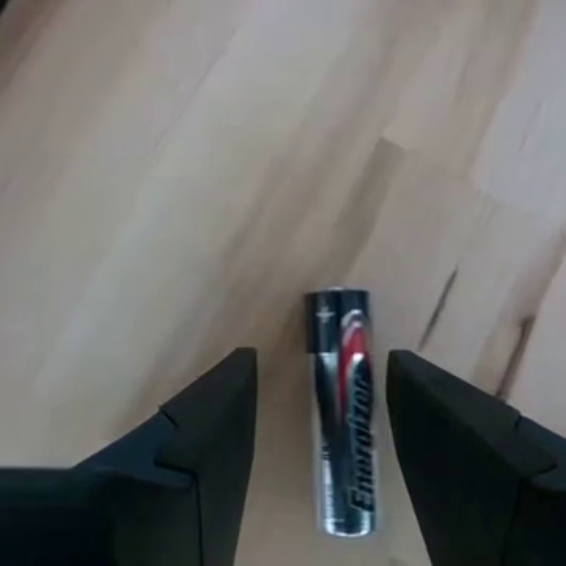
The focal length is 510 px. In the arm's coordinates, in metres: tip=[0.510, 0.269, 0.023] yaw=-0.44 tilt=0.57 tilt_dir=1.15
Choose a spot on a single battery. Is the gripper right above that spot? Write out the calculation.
Single battery: pixel (343, 412)
Where the gripper would land: (325, 376)
Gap right in the picture: about 0.003 m
Gap up in the picture: about -0.007 m
Picture right, in the arm's axes = (cos(yaw), sin(yaw)) = (cos(-0.44), sin(-0.44)) = (0.905, -0.426)
Picture up, in the arm's axes = (-sin(yaw), cos(yaw)) = (0.426, 0.905)
Move = gap right * picture right + gap up * picture up = 0.003 * (0.905, -0.426) + (-0.007) * (0.426, 0.905) = (0.000, -0.008) m
Goal = tip + move = (0.510, 0.269) + (0.000, -0.008) = (0.510, 0.261) m
Distance to move = sqrt(0.000^2 + (-0.008)^2) = 0.008 m
Lined up (within 0.02 m)? 0.008 < 0.02, so yes
